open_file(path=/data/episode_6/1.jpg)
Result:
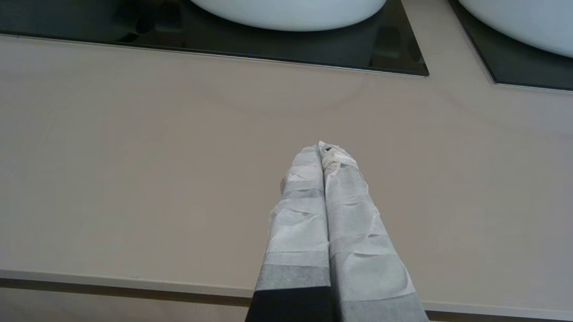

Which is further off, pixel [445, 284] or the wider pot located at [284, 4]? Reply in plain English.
I'd go with the wider pot located at [284, 4].
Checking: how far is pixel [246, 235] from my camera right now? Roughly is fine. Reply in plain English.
Roughly 0.26 m.
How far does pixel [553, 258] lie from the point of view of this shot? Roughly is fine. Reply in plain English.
The depth is 0.26 m.
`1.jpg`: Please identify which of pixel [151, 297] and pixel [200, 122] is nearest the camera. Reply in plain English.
That's pixel [151, 297].
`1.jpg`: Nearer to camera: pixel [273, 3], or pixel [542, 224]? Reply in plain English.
It's pixel [542, 224].
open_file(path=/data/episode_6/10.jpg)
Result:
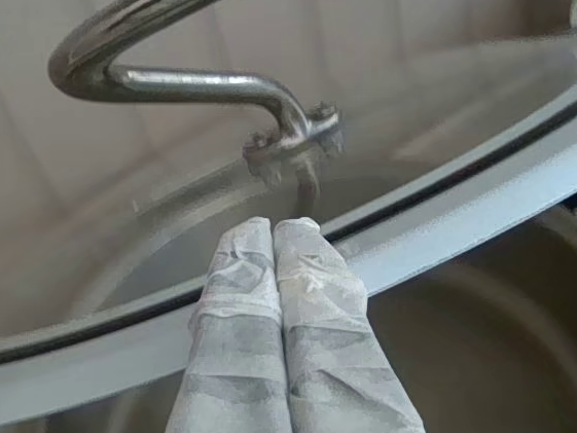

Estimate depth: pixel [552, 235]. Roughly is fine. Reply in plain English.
It's 0.36 m away.
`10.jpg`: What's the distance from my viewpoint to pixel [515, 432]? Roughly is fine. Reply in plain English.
It's about 0.39 m away.
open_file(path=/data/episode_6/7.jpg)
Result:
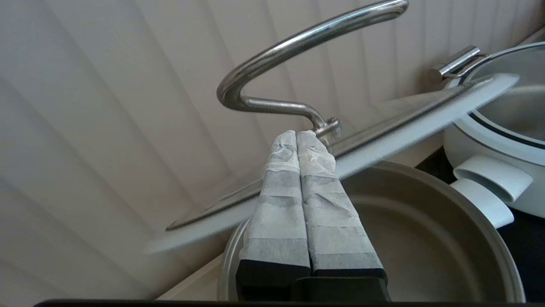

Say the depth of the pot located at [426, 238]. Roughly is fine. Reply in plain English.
Its depth is about 0.38 m.
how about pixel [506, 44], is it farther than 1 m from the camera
no
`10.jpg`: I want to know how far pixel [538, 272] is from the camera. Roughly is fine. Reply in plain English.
That's 0.38 m.
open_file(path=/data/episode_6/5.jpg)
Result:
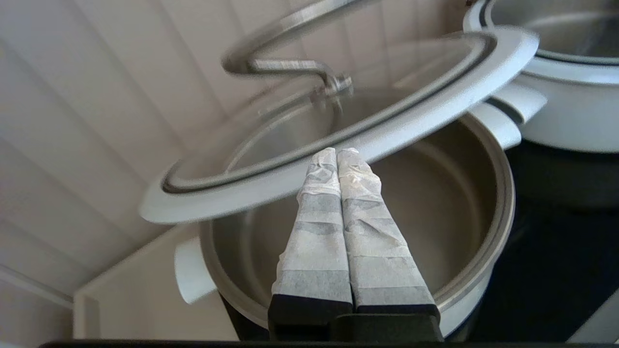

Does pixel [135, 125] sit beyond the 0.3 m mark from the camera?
yes
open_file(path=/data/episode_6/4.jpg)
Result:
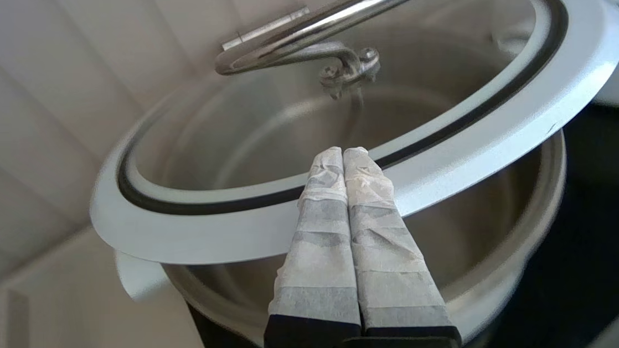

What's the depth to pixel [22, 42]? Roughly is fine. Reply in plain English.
Approximately 0.31 m.
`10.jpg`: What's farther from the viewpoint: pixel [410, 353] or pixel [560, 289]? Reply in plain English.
Pixel [410, 353] is further.
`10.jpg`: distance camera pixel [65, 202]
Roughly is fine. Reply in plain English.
Estimated at 0.44 m.
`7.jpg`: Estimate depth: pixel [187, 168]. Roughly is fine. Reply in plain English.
It's about 0.40 m away.
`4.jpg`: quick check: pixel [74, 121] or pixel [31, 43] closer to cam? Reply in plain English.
Pixel [31, 43] is closer.
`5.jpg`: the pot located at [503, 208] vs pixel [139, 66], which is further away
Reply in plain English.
Pixel [139, 66], it's more distant.
